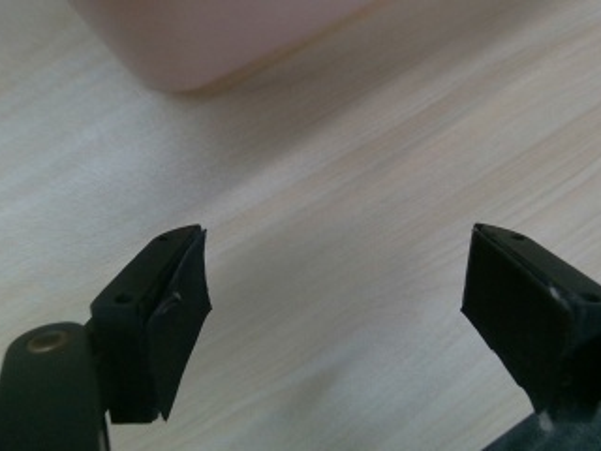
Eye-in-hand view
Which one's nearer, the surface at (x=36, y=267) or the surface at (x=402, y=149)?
surface at (x=36, y=267)

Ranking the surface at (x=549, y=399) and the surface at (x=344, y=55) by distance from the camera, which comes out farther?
surface at (x=344, y=55)

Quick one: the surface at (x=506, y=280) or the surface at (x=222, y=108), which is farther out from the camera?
surface at (x=222, y=108)

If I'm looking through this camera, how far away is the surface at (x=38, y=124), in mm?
148

